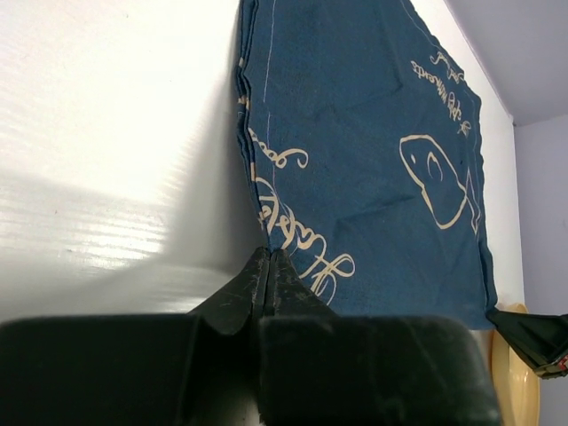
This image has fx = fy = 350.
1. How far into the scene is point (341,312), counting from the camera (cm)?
21.8 centimetres
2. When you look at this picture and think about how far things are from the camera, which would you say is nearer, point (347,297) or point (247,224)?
point (247,224)
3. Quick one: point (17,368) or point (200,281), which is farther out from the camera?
point (200,281)
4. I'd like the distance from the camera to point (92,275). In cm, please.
13.1 centimetres
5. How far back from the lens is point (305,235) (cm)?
20.5 centimetres
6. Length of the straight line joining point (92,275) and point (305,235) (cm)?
11.3 centimetres
